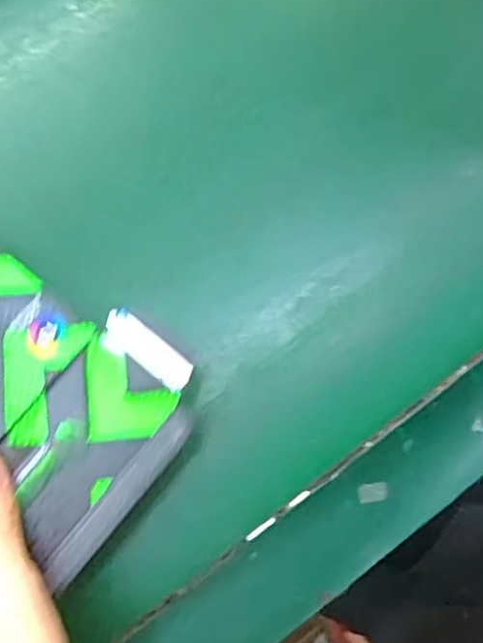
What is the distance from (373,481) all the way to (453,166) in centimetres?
20.9

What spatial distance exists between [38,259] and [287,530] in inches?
8.46

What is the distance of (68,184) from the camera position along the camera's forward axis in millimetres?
369

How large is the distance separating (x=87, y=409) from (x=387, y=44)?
0.294 meters

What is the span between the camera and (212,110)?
1.258ft

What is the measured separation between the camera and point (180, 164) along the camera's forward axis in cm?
37.7

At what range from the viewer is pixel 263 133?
0.383 m

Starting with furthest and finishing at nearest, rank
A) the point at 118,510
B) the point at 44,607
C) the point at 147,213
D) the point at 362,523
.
the point at 147,213 → the point at 362,523 → the point at 118,510 → the point at 44,607

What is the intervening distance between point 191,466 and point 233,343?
74mm

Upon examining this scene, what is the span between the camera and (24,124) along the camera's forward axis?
1.216 ft

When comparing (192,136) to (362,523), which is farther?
(192,136)

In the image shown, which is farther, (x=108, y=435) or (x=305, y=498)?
(x=305, y=498)

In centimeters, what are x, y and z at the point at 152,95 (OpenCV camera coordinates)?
(-5.6, -14.0, 37.7)

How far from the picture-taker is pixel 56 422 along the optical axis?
0.286 m

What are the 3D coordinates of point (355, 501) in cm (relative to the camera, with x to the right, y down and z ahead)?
(6.2, 10.0, 33.1)

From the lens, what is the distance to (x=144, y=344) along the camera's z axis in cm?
29.7

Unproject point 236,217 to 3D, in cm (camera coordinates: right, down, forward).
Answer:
(-0.4, -6.5, 38.6)

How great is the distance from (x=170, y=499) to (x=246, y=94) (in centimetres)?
25.2

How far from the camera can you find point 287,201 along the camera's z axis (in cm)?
38.8

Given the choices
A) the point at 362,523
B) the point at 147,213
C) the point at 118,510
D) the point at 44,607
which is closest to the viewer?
the point at 44,607

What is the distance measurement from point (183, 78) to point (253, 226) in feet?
0.339

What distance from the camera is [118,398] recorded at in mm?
291

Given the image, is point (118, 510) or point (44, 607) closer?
point (44, 607)
